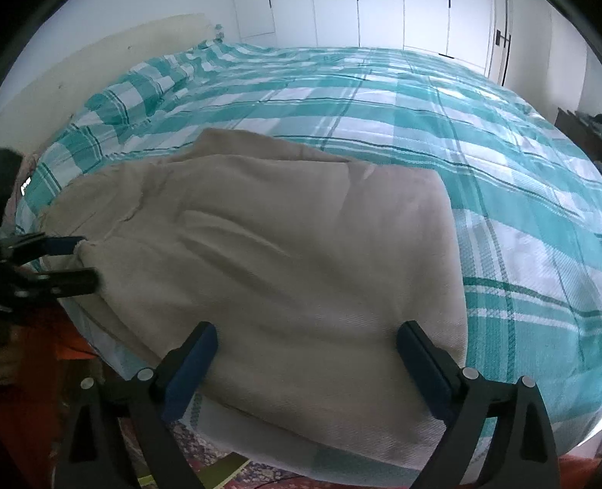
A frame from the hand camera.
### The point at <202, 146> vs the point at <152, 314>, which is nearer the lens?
The point at <152, 314>.

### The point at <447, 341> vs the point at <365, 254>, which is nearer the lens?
The point at <447, 341>.

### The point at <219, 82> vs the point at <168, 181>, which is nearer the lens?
The point at <168, 181>.

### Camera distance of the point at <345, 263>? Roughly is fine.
Approx. 5 inches.

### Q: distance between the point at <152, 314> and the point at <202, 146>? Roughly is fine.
Approx. 9 inches.

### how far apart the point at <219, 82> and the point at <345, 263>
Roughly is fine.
Approx. 32 inches.

